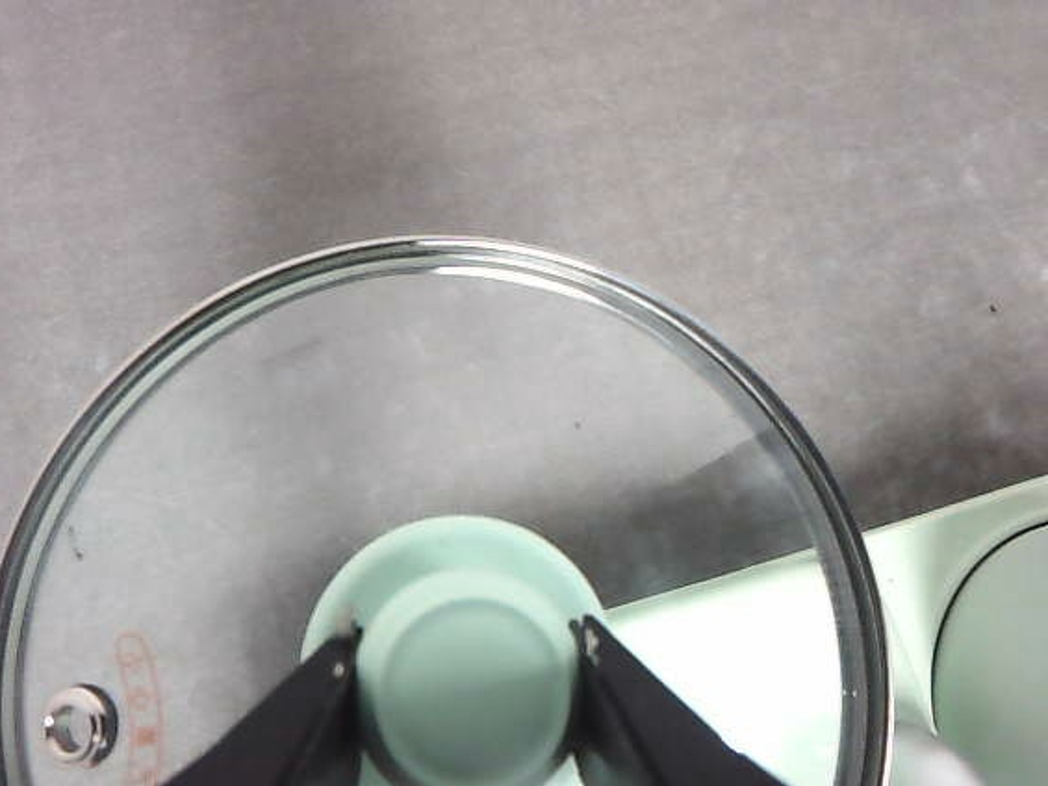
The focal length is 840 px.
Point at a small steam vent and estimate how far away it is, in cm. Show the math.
Location: (78, 722)
Endpoints: (80, 684), (80, 762)
Apparent size = 762 - 684 = 78 px
Physical size ≈ 1.3 cm
Distance = focal length × physical size / apparent size = 840 × 1.3 / 78 = 14.0 cm
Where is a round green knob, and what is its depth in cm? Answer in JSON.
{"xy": [466, 675], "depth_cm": 10.5}
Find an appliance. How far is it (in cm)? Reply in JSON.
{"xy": [735, 640], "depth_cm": 29.9}
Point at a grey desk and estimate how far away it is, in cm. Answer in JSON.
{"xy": [418, 132], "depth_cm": 42.8}
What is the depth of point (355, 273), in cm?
15.8
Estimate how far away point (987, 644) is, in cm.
30.9
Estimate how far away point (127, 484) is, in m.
0.155
